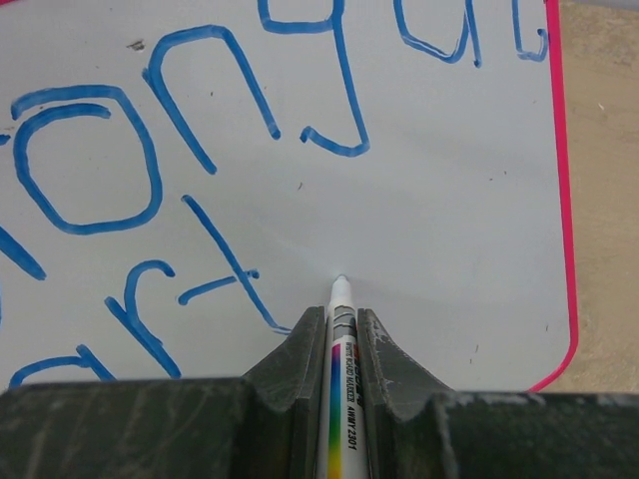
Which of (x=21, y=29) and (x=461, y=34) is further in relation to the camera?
(x=461, y=34)

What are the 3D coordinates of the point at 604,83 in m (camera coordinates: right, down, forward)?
(0.273, -0.150, 0.396)

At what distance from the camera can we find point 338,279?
17.2 centimetres

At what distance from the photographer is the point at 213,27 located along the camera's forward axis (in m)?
0.129

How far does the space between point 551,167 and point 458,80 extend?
0.064m

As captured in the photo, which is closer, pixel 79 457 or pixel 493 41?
pixel 79 457

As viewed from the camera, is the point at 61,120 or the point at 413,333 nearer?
the point at 61,120

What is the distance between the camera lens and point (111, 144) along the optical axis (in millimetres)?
133

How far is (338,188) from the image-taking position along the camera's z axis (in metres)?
0.161

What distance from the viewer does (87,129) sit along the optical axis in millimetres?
130

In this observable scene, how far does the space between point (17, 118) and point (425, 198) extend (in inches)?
5.35

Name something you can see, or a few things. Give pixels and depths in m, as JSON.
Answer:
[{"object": "white marker", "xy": [340, 339], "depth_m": 0.118}]

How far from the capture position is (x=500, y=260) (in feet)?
0.615

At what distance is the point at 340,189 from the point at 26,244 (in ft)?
0.335

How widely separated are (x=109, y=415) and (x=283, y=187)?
4.93 inches

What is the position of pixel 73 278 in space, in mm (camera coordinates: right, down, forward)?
(-79, 13, 144)

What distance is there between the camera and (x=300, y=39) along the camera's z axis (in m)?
0.138

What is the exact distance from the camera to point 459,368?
0.649 ft
